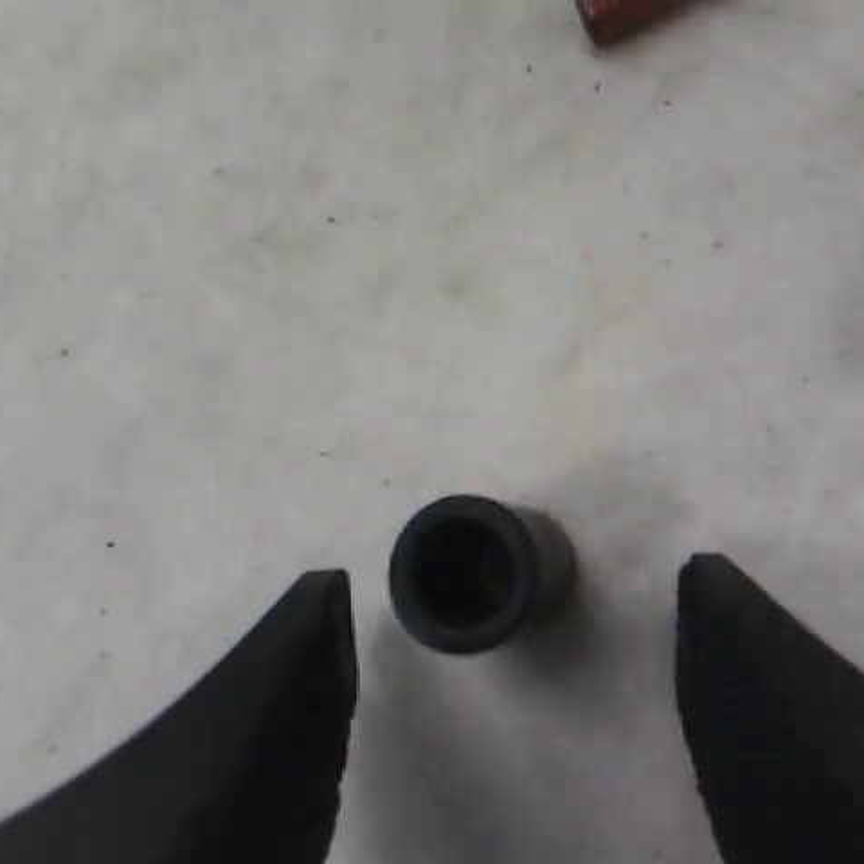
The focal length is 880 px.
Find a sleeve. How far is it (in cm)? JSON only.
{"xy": [468, 573], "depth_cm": 12.8}
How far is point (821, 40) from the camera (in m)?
0.140
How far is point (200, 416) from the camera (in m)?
0.148
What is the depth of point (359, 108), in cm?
15.3
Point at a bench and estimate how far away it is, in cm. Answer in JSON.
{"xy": [202, 272], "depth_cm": 15.3}
